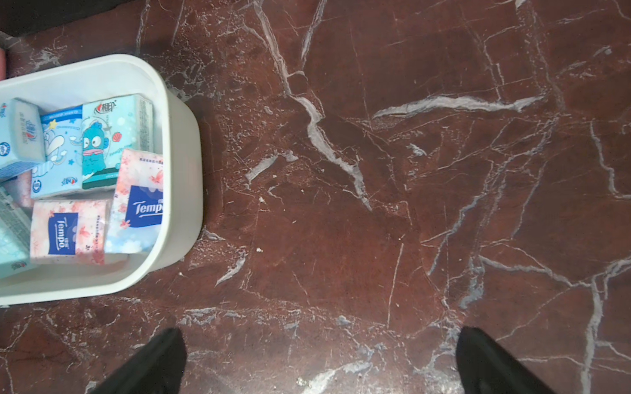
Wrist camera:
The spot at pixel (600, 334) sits 20.3 centimetres from the camera.
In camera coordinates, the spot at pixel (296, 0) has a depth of 26.8 centimetres.
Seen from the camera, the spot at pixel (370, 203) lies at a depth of 23.9 centimetres.
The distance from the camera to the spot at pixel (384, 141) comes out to 24.1 centimetres.
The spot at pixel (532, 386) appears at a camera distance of 7.0 centimetres.
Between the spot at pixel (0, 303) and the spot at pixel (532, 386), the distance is 31.3 centimetres.
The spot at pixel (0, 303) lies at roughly 21.5 centimetres from the camera.
